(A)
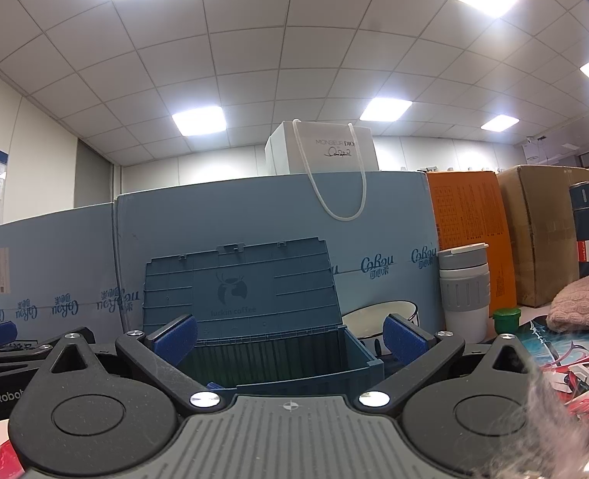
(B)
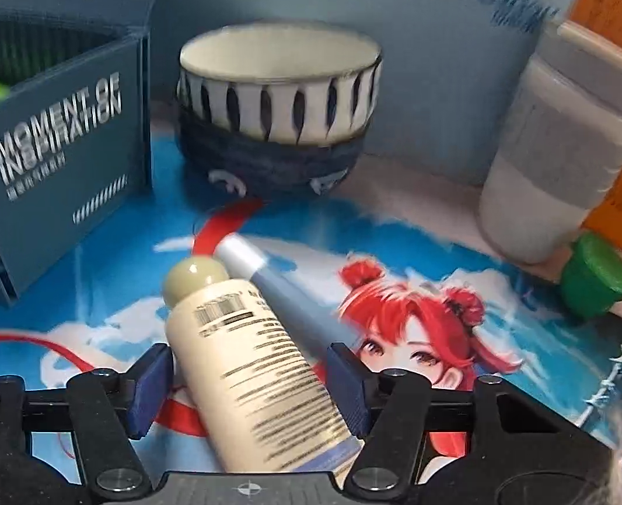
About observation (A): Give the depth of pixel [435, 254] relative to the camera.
About 41.1 cm.
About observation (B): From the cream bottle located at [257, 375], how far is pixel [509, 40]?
About 24.8 cm.
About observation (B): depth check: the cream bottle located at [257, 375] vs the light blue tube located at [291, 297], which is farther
The light blue tube.
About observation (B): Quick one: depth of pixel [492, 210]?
About 26.0 cm.
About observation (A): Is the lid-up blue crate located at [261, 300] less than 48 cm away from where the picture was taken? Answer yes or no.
Yes.
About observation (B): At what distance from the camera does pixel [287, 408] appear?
About 11.3 cm.
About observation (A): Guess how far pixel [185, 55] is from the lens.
About 191.6 cm.
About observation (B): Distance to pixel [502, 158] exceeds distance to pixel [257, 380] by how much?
About 12.9 cm.
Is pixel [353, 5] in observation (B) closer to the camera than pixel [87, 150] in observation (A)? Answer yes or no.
Yes.
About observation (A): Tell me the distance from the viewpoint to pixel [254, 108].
About 306.9 cm.
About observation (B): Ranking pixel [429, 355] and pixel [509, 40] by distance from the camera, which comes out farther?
Pixel [509, 40].
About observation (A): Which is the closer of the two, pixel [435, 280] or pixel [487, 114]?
Pixel [435, 280].
